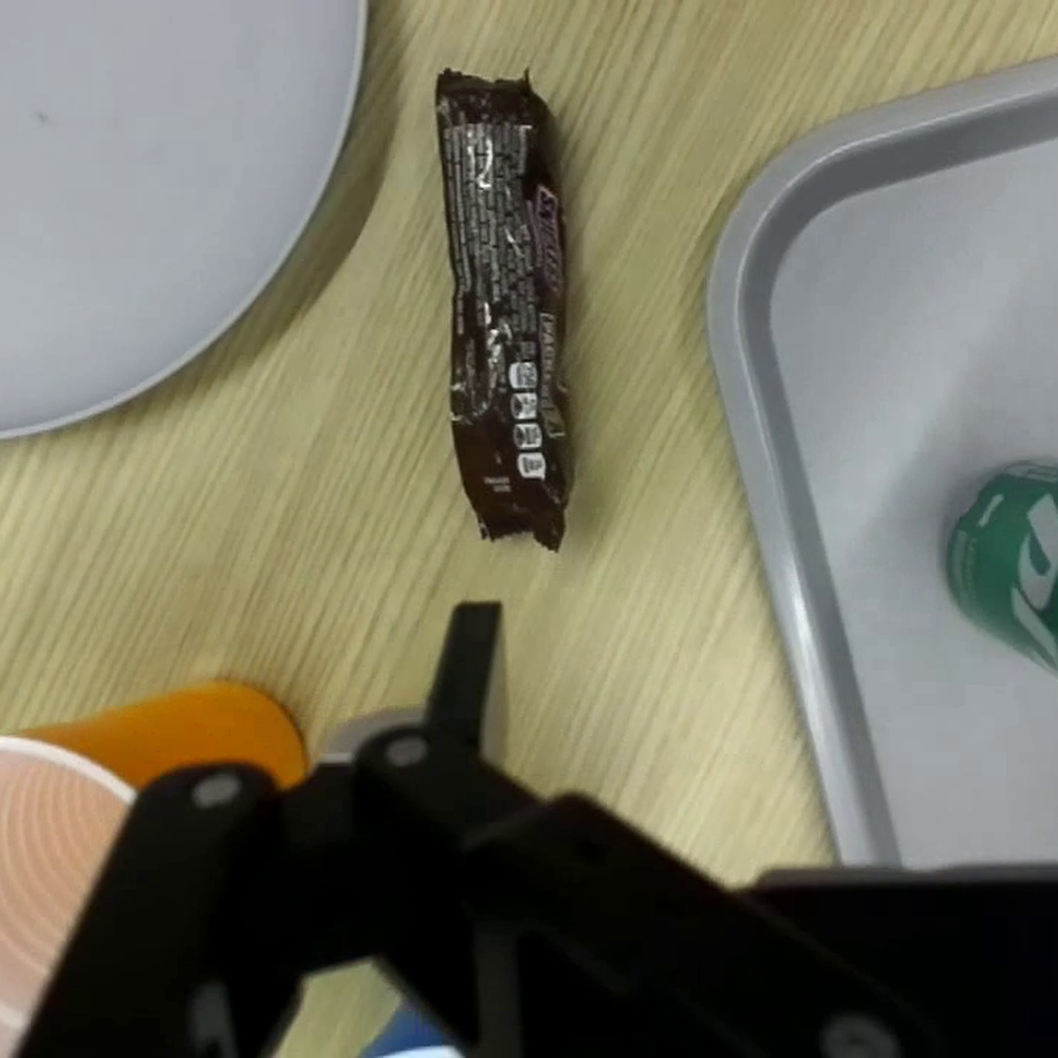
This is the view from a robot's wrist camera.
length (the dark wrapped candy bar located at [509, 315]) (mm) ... 128
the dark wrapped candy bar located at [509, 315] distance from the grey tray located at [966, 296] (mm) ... 140
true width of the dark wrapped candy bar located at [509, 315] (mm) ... 32
